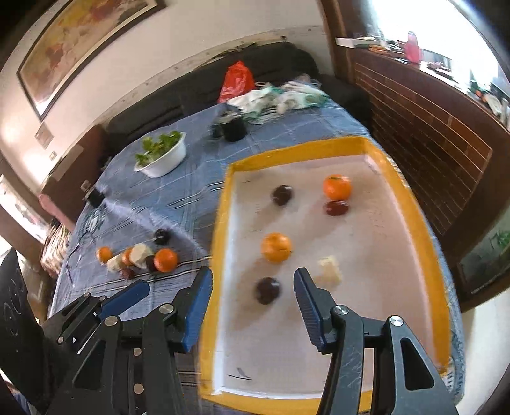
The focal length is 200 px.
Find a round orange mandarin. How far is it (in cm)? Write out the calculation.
Pixel: (276, 246)
Edges: (261, 243), (291, 253)
Apparent size = √((291 − 261)² + (253 − 243)²) = 32 px
Real size ≈ 3.4 cm
Distance = focal length × real size ÷ apparent size = 200 × 3.4 ÷ 32 = 21.2 cm
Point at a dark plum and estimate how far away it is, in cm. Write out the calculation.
Pixel: (268, 290)
Edges: (258, 281), (276, 299)
Apparent size = √((276 − 258)² + (299 − 281)²) = 25 px
Real size ≈ 2.6 cm
Distance = focal length × real size ÷ apparent size = 200 × 2.6 ÷ 25 = 20.8 cm
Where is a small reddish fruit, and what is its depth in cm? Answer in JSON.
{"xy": [335, 208], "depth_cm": 22.6}
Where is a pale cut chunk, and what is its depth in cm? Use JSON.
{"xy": [330, 270], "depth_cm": 17.5}
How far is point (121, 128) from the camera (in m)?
1.36
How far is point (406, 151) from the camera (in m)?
0.70
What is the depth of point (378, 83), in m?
0.68
